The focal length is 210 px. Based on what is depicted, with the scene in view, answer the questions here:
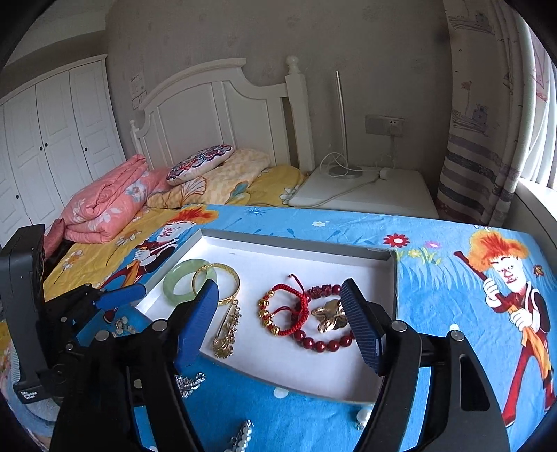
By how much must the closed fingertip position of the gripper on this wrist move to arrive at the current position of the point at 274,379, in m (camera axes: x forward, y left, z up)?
(0.028, 0.007, -0.096)

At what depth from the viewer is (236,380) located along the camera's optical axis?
160mm

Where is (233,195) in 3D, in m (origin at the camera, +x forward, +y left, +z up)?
(0.870, 0.194, 0.146)

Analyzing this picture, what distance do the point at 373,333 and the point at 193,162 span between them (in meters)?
0.991

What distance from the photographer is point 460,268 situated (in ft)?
0.684

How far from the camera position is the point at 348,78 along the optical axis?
735 mm

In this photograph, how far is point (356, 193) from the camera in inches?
28.18

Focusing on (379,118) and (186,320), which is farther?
(379,118)

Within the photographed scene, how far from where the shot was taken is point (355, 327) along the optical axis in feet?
0.293

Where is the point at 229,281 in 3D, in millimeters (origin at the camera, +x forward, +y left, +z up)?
(268, 65, -66)

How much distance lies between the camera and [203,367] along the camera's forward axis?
0.173 meters

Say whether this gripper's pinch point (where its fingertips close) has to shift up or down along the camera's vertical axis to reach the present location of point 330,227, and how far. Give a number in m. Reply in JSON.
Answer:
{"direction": "up", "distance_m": 0.041}

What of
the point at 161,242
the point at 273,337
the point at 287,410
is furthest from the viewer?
the point at 161,242

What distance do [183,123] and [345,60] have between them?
1.036 metres

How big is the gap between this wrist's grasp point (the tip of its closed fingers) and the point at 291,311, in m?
0.090

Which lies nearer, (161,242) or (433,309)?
(433,309)

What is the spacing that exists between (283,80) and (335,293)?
1008mm

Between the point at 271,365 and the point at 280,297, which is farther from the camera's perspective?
the point at 280,297

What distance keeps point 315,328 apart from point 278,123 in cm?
98.8

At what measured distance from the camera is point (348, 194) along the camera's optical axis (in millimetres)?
722

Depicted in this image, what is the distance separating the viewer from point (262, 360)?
6.91 inches

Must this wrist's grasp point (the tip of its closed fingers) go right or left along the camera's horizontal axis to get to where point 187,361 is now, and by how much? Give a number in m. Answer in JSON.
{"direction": "left", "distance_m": 0.037}

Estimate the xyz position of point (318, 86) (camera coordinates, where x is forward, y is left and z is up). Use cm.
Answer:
(80.9, -17.4, 65.9)

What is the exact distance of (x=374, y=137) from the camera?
0.847 meters

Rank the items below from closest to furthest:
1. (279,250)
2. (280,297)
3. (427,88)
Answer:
(280,297)
(279,250)
(427,88)

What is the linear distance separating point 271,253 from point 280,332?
12.4 cm

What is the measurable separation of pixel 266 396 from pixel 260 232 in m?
0.252
